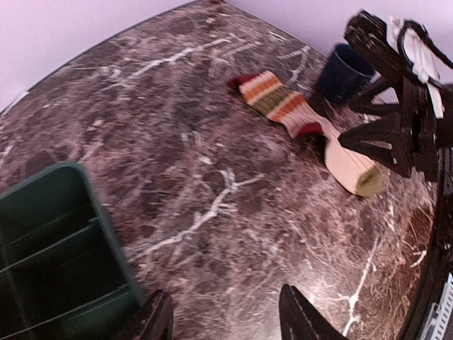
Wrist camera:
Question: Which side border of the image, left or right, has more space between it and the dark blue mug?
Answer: Left.

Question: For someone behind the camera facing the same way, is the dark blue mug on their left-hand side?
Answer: No.

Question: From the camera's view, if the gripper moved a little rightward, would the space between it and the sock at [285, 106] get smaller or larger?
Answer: Smaller.

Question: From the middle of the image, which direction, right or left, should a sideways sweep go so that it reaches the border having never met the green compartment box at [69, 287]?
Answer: Right.

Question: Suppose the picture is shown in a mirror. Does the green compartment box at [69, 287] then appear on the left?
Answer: No.

